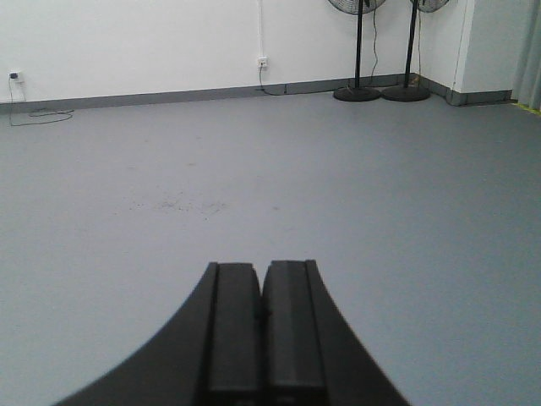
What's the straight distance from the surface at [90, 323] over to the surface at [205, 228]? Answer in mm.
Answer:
roughly 616 mm
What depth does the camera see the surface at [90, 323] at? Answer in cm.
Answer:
roughly 135.8 cm
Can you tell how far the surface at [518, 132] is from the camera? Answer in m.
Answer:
roughly 2.622 m
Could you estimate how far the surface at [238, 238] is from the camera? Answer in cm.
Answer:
roughly 174.5 cm
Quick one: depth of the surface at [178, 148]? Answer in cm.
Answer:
roughly 271.7 cm
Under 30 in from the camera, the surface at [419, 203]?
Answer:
no
